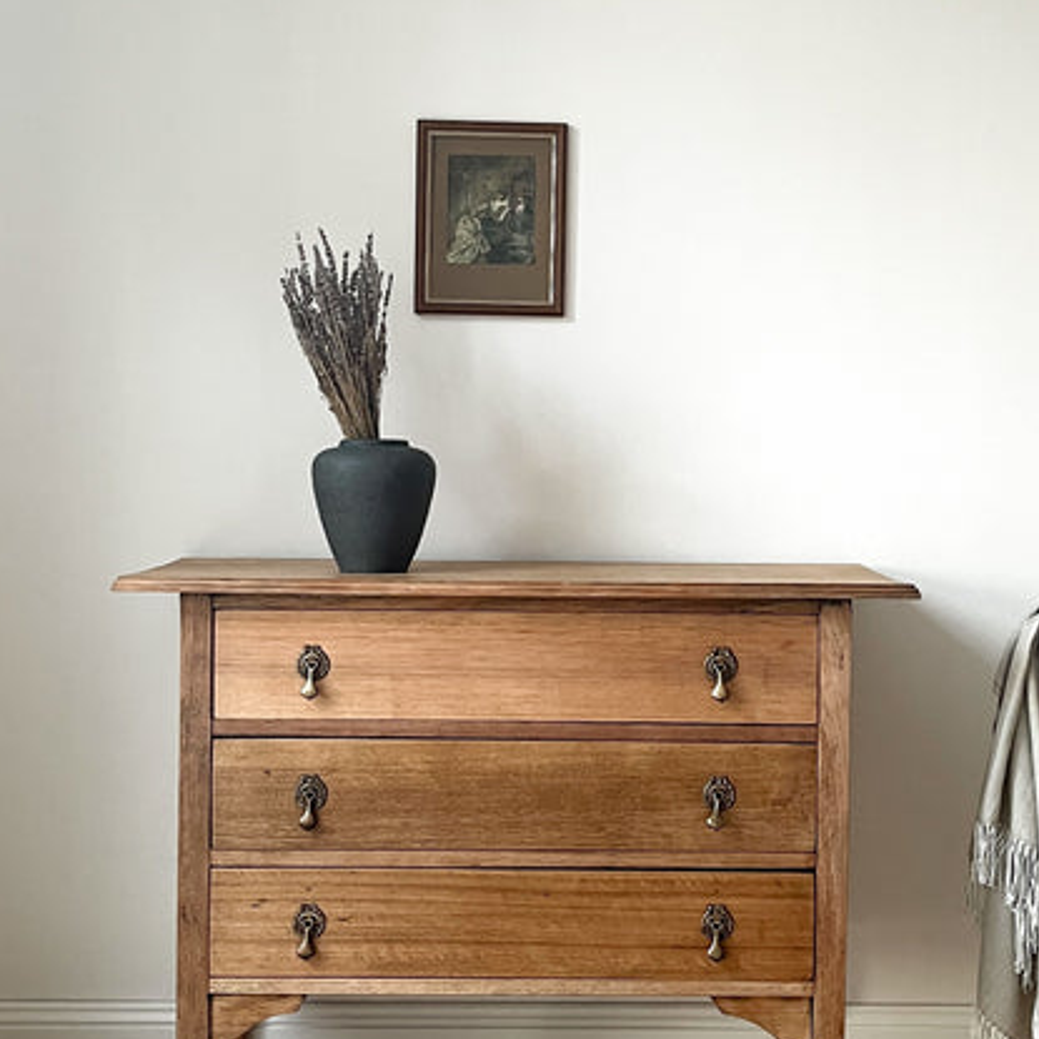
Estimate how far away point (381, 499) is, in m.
2.463
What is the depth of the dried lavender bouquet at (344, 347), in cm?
251.6
